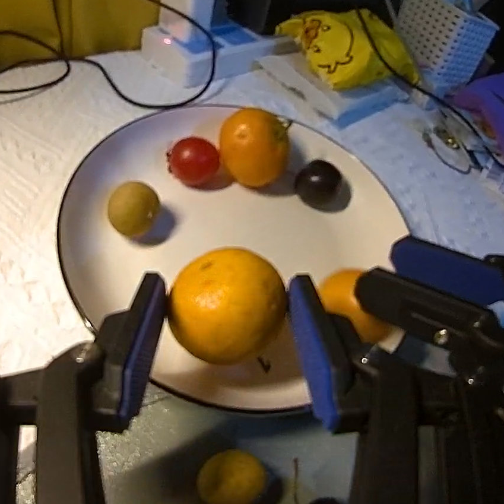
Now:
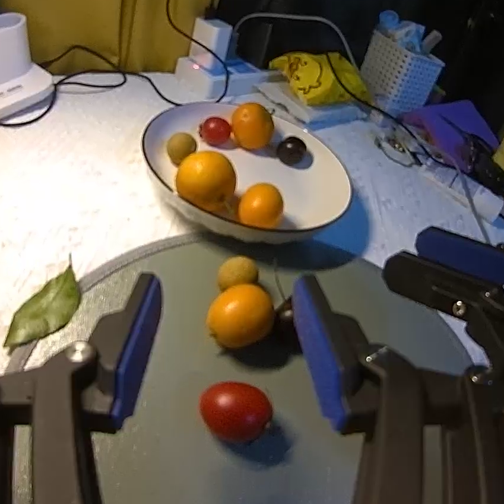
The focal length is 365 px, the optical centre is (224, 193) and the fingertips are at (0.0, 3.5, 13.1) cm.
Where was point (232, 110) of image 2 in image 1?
[220, 121]
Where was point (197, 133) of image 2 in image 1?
[163, 170]
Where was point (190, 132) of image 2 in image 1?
[150, 173]
